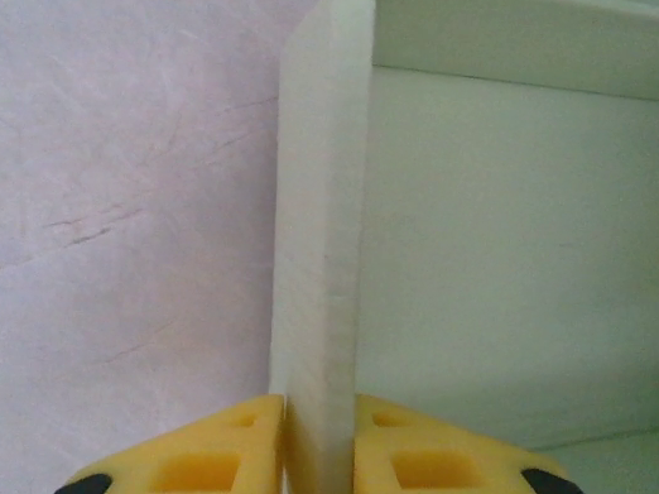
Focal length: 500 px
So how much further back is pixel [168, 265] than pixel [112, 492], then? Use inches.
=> 2.0 inches.
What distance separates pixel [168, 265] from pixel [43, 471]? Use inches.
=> 2.1 inches.
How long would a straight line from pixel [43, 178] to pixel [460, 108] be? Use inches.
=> 3.8 inches.
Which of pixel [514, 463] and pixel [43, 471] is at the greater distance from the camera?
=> Pixel [43, 471].
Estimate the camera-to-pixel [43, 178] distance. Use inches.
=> 3.9 inches.
